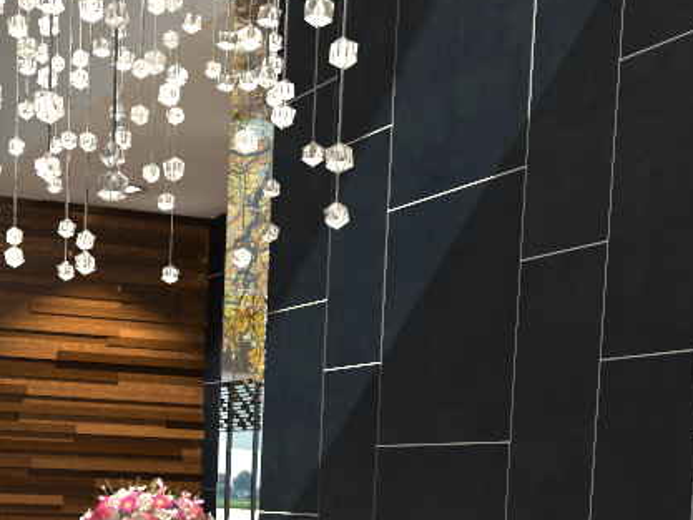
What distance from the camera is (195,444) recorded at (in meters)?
7.76

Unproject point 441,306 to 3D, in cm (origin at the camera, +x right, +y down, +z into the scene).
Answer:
(21, 11, 336)

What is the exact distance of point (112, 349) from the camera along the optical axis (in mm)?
7605

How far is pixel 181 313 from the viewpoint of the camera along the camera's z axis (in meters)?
7.82

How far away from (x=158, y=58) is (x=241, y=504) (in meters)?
1.61

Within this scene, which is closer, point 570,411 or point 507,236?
point 570,411

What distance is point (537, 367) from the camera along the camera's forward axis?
3008 millimetres

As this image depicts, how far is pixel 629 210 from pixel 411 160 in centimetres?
82

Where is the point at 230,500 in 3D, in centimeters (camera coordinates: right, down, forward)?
(-34, 70, 426)

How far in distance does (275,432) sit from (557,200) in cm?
131

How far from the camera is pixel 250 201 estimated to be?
4.34 meters

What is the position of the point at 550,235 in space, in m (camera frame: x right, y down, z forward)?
(0.40, -0.04, 3.03)

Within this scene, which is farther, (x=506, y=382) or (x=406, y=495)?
(x=406, y=495)

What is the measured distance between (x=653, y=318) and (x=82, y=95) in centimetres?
358

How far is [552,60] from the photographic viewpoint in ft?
10.2

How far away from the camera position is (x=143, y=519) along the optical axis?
6.58m

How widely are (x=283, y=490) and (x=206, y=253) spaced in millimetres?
4061

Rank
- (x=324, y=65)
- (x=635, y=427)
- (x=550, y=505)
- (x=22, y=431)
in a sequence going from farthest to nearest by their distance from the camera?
1. (x=22, y=431)
2. (x=324, y=65)
3. (x=550, y=505)
4. (x=635, y=427)

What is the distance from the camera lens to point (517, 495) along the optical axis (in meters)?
3.00

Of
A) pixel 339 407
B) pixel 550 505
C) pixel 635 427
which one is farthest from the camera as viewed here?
pixel 339 407

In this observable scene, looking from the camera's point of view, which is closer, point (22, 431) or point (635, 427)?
point (635, 427)

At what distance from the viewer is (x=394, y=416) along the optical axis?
11.4ft

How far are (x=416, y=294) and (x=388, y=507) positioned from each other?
499 mm
